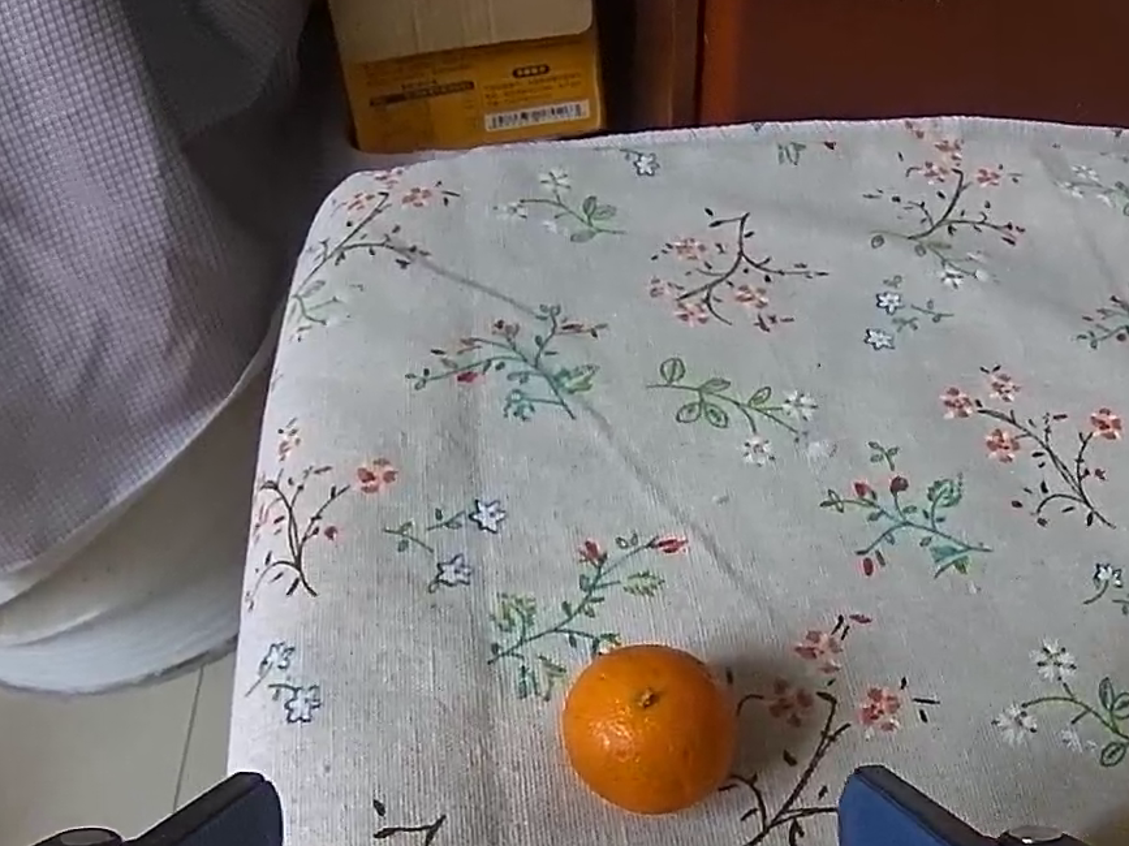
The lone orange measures 3.4 cm across.
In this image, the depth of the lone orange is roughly 17.5 cm.
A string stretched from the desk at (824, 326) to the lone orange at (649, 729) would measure 15.4 cm.
